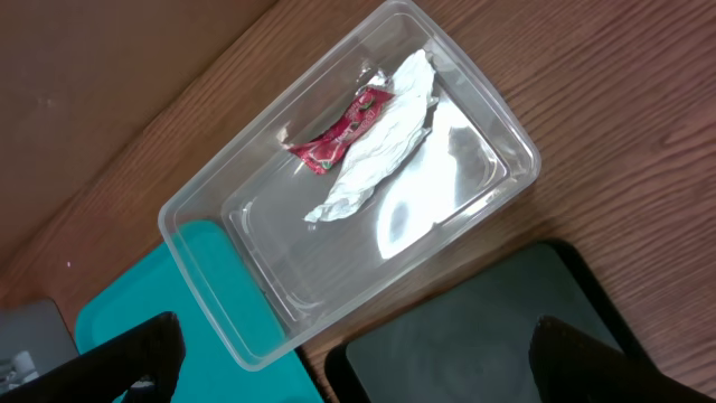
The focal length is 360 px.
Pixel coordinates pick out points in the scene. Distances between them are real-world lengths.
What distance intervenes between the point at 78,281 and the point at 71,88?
305 mm

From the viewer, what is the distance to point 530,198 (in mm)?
358

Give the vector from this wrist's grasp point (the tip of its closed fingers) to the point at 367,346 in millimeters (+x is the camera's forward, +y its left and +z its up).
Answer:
(305, -15, -127)

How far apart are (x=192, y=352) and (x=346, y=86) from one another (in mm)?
392

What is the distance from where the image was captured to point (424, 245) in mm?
386

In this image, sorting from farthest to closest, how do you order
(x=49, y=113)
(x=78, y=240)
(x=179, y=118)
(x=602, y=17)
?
1. (x=78, y=240)
2. (x=179, y=118)
3. (x=49, y=113)
4. (x=602, y=17)

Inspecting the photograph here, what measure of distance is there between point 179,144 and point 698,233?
57.5cm

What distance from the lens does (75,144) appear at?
1.518 ft

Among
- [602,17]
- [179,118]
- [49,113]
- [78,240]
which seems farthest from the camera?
[78,240]

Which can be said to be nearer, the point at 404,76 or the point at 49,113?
the point at 404,76

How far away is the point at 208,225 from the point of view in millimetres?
447

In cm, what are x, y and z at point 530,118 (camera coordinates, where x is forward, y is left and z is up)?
(35.9, -17.6, 8.2)

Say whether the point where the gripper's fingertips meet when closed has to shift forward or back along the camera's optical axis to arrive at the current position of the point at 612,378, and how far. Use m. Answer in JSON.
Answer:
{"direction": "back", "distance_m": 0.029}

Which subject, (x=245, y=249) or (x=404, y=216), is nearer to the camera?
(x=404, y=216)

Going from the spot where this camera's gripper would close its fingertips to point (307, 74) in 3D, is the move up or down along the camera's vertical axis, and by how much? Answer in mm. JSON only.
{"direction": "up", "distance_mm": 144}

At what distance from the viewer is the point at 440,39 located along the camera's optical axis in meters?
0.28

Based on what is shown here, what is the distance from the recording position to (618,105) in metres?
0.34

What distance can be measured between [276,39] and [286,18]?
2.8cm

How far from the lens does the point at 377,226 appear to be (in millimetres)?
400

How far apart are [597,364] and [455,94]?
32.9 cm

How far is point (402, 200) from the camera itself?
39.2 centimetres

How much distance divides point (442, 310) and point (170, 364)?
32.7cm

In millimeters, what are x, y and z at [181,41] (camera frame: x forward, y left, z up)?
(422, 202, 185)

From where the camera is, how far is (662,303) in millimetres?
325

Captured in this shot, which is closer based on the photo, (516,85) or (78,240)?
(516,85)

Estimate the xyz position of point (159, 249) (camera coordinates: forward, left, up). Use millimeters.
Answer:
(488, 264, -66)

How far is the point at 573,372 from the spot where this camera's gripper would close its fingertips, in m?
0.05
